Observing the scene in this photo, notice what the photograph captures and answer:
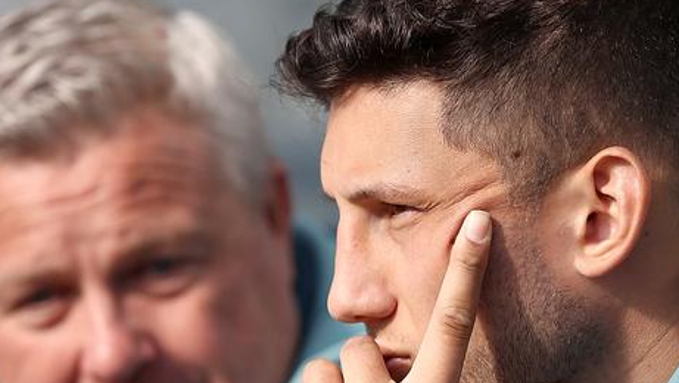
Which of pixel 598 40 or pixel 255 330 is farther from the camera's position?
pixel 255 330

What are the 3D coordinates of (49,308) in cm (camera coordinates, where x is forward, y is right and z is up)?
(622, -56, -22)

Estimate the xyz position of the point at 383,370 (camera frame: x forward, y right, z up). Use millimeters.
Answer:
(4322, 59, -238)

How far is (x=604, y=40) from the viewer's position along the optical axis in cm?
418

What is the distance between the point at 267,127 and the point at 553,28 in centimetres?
275

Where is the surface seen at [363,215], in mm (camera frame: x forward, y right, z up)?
(4297, 31, -32)

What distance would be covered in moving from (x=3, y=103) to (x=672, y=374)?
7.52ft

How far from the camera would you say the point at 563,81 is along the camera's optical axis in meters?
4.15

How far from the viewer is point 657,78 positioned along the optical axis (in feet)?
13.8

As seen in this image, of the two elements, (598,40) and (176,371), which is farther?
(176,371)

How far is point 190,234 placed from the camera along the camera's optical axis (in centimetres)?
641

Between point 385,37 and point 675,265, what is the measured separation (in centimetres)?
48

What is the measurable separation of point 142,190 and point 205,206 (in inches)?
7.4

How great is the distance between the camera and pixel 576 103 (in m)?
4.14

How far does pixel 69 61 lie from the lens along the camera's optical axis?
6.24 metres

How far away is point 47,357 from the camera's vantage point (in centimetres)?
625

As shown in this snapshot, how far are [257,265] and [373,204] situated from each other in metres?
2.25

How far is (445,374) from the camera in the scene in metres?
4.15

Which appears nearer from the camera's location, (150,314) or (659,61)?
(659,61)

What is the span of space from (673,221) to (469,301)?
299 mm

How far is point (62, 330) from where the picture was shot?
621 centimetres
